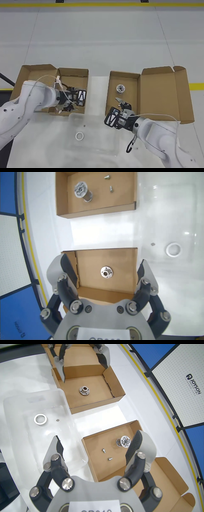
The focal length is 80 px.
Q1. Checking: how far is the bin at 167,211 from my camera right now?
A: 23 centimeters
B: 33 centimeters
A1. A

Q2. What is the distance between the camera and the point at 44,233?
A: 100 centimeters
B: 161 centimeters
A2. A

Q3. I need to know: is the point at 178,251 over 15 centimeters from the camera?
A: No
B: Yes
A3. B

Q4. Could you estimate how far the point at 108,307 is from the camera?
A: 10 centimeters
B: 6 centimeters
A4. B

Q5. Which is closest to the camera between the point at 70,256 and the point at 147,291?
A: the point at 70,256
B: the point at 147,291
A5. B

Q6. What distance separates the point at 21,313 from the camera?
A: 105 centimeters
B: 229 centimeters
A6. A

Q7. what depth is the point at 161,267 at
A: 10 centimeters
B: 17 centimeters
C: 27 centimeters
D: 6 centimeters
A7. C

